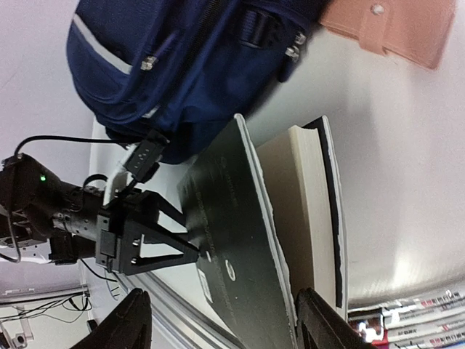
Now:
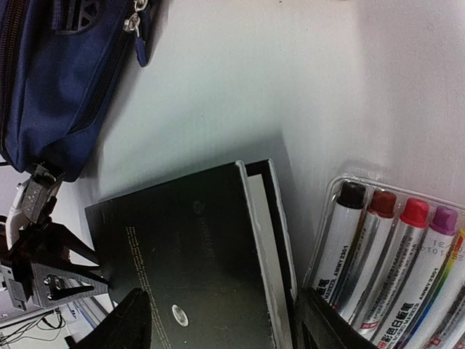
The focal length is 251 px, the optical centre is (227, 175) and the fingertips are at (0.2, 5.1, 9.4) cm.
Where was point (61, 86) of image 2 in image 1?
[229, 83]
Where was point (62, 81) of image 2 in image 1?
[231, 80]
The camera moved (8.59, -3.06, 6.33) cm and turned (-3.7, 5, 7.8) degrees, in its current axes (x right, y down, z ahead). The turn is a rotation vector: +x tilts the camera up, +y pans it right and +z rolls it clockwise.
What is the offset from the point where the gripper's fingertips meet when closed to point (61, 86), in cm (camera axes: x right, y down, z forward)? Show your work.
Same point in image 1: (229, 83)
Lens distortion: too large to triangulate
Estimated depth ≈ 13.7 cm
Right of the camera ≈ -11.2 cm
Down from the camera ≈ -6.0 cm
From the fingertips = (right, down, depth) - fingertips = (-11.2, -6.0, 13.7) - (0.2, 5.1, 9.4) = (-11.4, -11.1, 4.3) cm
Between the fingers? no
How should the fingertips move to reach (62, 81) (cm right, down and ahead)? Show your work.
Same point in image 1: (231, 80)
Lens distortion: too large to triangulate
Estimated depth ≈ 13.5 cm
Right of the camera ≈ -11.1 cm
Down from the camera ≈ -6.3 cm
From the fingertips = (right, down, depth) - fingertips = (-11.1, -6.3, 13.5) - (0.2, 5.1, 9.4) = (-11.3, -11.4, 4.1) cm
Between the fingers? no
